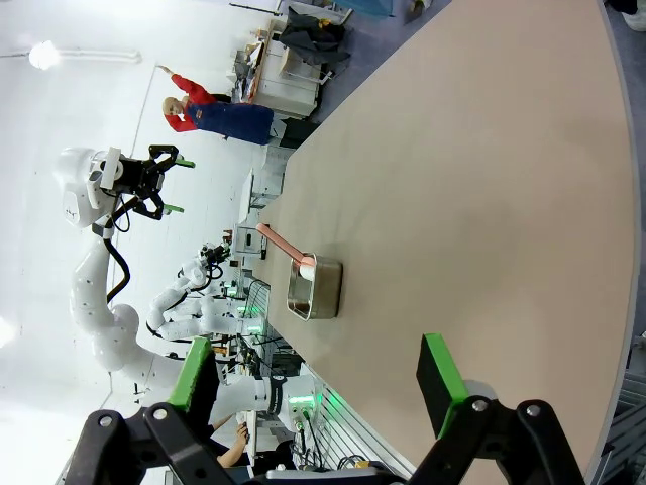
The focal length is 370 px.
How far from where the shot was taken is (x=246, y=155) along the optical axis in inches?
206.27

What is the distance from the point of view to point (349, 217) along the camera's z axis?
26.39 inches

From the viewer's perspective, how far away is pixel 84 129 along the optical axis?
13.764 feet

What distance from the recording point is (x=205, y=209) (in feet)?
16.745

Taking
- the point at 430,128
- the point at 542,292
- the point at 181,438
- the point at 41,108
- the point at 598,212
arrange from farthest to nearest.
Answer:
the point at 41,108
the point at 430,128
the point at 542,292
the point at 598,212
the point at 181,438

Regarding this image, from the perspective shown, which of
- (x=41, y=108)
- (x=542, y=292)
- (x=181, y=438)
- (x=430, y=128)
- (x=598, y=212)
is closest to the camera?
(x=181, y=438)

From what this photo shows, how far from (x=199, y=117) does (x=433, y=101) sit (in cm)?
271.6

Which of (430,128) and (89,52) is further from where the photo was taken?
(89,52)

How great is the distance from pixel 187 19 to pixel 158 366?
4.693m

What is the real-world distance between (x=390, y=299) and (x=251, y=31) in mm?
4958

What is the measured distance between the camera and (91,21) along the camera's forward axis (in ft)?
11.778

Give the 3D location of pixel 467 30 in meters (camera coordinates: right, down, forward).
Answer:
(0.178, -0.269, 0.377)

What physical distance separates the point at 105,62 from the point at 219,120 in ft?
10.287

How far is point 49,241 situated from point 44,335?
4.531 ft

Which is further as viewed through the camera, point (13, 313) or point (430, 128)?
point (13, 313)

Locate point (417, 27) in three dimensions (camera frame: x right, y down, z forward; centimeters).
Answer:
(65.4, -154.8, 221.5)

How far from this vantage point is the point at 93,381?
4461mm

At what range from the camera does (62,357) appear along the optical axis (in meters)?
4.237

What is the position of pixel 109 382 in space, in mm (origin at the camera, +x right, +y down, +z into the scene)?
(-3218, 2018, 4578)

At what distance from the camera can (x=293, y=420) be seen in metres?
1.054

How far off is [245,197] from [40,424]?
413.1 centimetres

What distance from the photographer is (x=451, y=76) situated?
40.9cm

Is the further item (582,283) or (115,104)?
(115,104)
